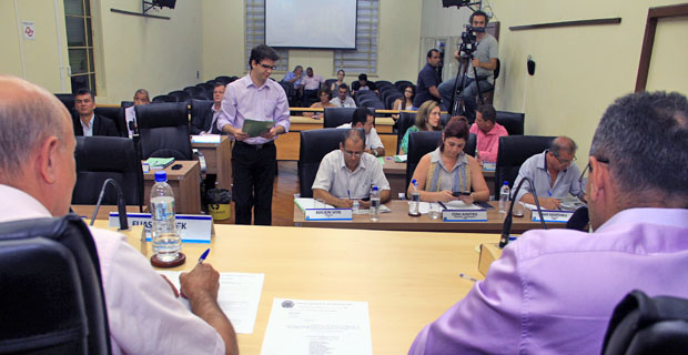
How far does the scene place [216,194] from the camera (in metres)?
4.50

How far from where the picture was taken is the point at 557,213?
8.59 feet

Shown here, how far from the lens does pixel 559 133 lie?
4.61 m

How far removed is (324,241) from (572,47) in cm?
365

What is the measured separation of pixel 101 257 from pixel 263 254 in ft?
3.57

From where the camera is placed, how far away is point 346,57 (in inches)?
512

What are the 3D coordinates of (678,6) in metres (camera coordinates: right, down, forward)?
(2.12, -1.09, 2.99)

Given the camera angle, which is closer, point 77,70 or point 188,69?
point 77,70

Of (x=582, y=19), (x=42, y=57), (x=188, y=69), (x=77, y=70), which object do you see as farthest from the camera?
(x=188, y=69)

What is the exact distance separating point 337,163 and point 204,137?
2.27 m

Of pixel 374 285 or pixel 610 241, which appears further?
pixel 374 285

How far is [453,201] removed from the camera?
2.97 m

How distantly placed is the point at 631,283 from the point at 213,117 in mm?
5182

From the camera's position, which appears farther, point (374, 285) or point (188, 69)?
point (188, 69)

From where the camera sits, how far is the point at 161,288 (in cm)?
89

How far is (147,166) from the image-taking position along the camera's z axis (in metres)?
3.53

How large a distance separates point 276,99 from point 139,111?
1.27 metres

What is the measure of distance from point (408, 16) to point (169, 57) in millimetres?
6720

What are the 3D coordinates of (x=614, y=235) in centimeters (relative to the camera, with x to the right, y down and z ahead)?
(44, 9, 76)

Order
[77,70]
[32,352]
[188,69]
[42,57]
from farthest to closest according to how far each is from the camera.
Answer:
[188,69] > [77,70] > [42,57] > [32,352]

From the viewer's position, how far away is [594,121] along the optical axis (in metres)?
3.96

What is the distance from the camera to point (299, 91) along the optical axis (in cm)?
1105

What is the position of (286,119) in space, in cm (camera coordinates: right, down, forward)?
(-47, -48, 388)
